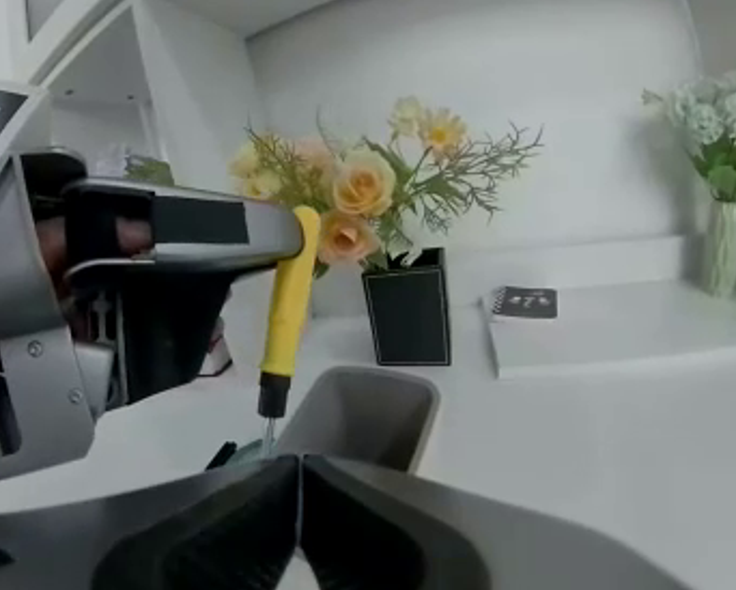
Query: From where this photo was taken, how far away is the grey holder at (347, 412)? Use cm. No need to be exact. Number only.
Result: 24
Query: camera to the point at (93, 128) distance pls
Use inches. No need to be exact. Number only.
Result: 16
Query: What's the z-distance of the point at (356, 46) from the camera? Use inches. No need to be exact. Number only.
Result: 17
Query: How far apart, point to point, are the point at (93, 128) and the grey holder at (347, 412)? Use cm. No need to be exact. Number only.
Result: 61
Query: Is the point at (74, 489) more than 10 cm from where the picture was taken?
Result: Yes.
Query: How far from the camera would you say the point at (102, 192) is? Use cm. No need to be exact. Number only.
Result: 9
